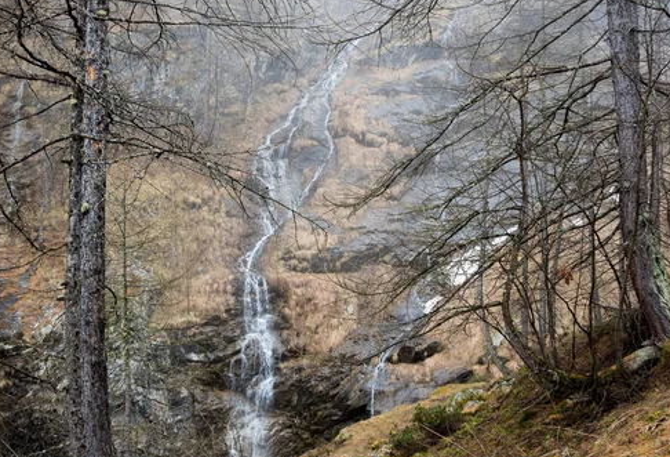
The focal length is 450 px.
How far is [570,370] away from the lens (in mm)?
3196

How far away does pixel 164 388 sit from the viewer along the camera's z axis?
9612 millimetres

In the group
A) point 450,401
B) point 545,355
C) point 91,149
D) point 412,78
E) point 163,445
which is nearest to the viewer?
point 545,355

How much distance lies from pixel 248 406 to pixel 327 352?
2581 millimetres

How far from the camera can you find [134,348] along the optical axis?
9842 mm

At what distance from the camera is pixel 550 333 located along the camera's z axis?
2878 millimetres

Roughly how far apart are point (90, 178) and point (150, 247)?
9577 mm

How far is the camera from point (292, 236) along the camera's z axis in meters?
16.9

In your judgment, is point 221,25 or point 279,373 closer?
point 221,25

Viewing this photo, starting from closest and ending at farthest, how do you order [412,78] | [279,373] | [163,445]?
[163,445] → [279,373] → [412,78]

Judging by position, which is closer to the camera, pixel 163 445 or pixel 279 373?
pixel 163 445

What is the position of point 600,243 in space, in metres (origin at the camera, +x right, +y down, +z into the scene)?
(1.48, 0.08, 2.50)

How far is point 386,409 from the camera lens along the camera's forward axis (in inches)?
434

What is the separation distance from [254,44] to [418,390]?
32.0 ft

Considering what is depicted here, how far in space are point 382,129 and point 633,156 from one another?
701 inches

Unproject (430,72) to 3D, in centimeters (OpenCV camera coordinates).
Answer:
(513, -835, 2417)

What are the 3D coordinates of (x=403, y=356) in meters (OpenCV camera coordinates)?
(1.85, 3.47, 12.21)

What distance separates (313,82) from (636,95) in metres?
23.5

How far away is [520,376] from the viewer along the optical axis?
4.70 metres

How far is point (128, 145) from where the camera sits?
361 centimetres

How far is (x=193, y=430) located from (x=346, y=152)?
518 inches

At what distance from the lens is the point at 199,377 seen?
11.4m

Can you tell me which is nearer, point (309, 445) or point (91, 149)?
point (91, 149)
